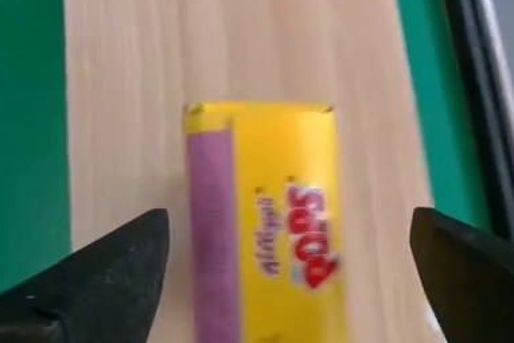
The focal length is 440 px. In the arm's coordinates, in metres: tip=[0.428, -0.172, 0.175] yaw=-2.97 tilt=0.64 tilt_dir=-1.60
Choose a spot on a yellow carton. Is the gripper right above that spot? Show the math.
Yellow carton: at (269, 307)
Spot straight below the gripper: (302, 232)
Gap right in the image ≈ -0.009 m
Gap up in the image ≈ -0.017 m
Image right, in the arm's axes = (cos(yaw), sin(yaw)) = (cos(-2.97), sin(-2.97)) = (-0.985, -0.171)
Image up, in the arm's axes = (-sin(yaw), cos(yaw)) = (0.171, -0.985)
Move = gap right · image right + gap up · image up = -0.009 · (-0.985, -0.171) + (-0.017) · (0.171, -0.985) = (0.006, 0.018) m
Target = tip + move = (0.428, -0.172) + (0.006, 0.018) = (0.434, -0.154) m
Distance to move = √(0.006² + 0.018²) = 0.019 m
Lined up (within 0.02 m)? 0.019 < 0.02, so yes
